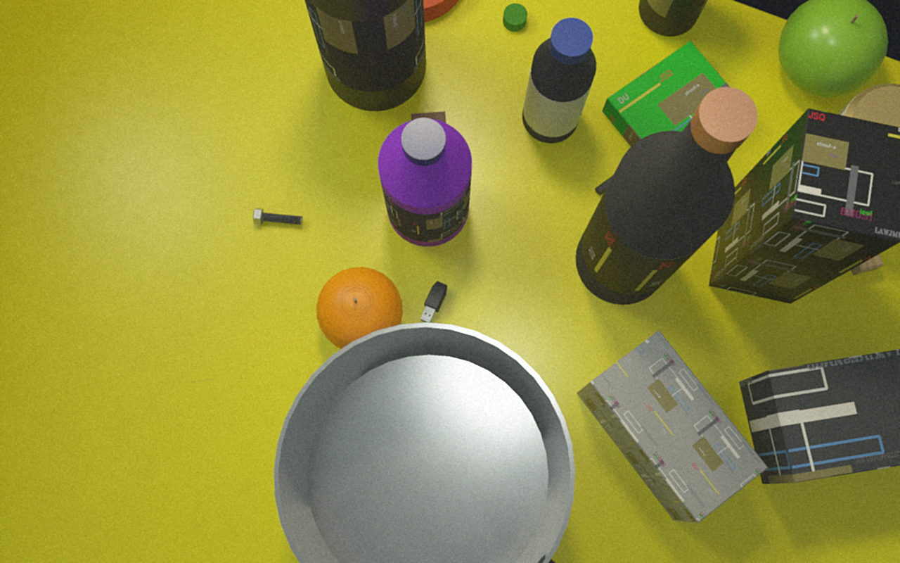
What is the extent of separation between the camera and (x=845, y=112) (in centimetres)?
68.6

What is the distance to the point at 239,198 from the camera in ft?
2.560

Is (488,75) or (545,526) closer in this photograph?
(545,526)

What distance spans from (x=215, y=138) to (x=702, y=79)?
41.3cm

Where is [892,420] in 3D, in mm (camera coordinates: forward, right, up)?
(670, 318, -100)

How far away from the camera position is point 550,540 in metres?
0.627

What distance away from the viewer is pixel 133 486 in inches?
28.63

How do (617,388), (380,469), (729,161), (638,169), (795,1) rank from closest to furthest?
1. (638,169)
2. (617,388)
3. (380,469)
4. (729,161)
5. (795,1)

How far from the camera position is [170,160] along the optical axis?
0.788m

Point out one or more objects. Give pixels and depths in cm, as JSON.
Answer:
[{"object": "cap", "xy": [515, 17], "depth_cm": 80.4}, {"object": "box", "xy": [811, 208], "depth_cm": 57.9}]

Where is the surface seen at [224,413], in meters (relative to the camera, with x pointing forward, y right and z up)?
(0.740, -0.179, -0.105)

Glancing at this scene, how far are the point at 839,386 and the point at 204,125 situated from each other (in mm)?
548

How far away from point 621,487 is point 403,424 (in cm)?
17.7

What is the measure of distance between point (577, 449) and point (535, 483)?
44 mm

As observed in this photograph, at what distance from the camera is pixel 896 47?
121.7 centimetres

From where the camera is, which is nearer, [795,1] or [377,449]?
[377,449]

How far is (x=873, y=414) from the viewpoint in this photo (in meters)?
0.670

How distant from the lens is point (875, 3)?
1153mm
